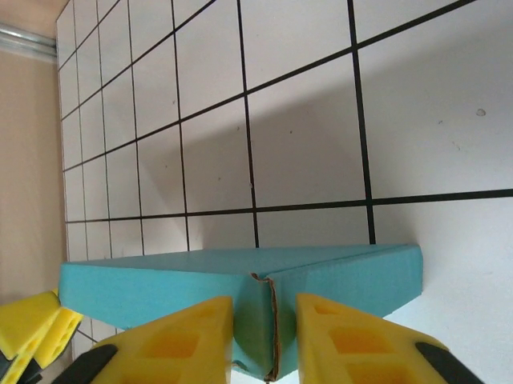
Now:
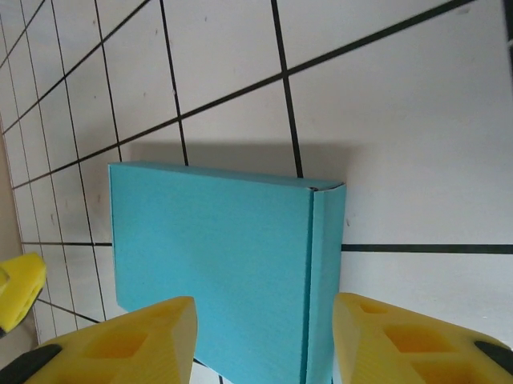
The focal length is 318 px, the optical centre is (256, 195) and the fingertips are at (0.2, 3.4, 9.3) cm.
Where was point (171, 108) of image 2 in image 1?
[246, 198]
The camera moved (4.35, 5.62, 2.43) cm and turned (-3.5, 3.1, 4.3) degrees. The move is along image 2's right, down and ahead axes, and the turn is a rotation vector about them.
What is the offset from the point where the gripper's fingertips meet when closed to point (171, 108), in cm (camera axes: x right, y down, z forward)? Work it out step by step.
In image 1: (246, 198)
Lens distortion: small
Corrected for the turn = (246, 198) rotated by (3.5, -3.1, -4.3) degrees = (228, 180)
Shift in y = 180 - 108 = 72 px
Pixels from centre = 180 - 195 = -15 px
Depth = (focal length * move down - pixels from centre * move ahead) / shift = (318 * 5.62 - (-15) * 2.43) / 72 = (1787.16 - (-36.45)) / 72 = 1823.61 / 72 = 25.3 cm
Right of the camera = (x - centre x) * depth / focal length = (171 - 256) * 25.3 / 318 = -6.8 cm
Down from the camera = (y - centre y) * depth / focal length = (108 - 195) * 25.3 / 318 = -6.9 cm
From the fingertips = (right, down, depth) - fingertips = (-6.8, -6.9, 25.3) - (0.2, 3.4, 9.3) = (-7.0, -10.3, 16.0) cm
Between the fingers? no
